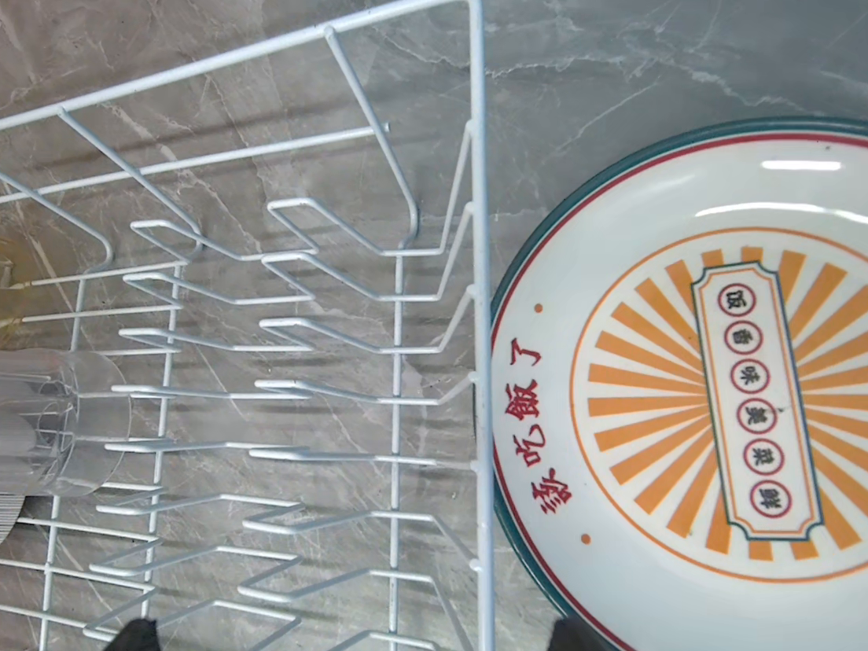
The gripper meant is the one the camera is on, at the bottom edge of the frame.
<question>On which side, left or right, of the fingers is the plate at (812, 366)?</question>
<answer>right</answer>
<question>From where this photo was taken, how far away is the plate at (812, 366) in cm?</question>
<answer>19.7</answer>
